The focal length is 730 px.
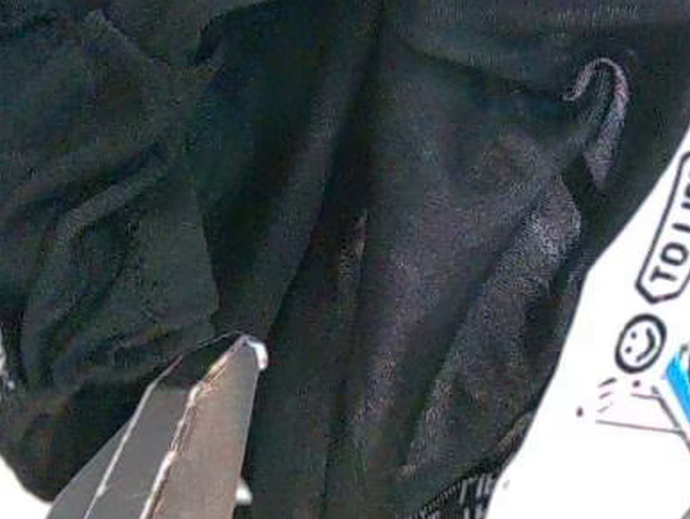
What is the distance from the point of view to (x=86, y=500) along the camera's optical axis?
0.240 feet

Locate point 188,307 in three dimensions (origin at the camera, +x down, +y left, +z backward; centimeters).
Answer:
(0.8, 2.6, -12.4)

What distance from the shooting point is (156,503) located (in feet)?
0.237

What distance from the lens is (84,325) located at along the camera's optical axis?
0.380 ft

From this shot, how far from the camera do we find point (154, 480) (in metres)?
0.074

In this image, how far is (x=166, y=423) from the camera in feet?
0.265

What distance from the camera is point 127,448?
3.10 inches

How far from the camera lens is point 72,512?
0.237ft

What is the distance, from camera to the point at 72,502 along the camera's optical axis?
7.4 cm

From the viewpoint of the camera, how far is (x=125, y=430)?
83mm
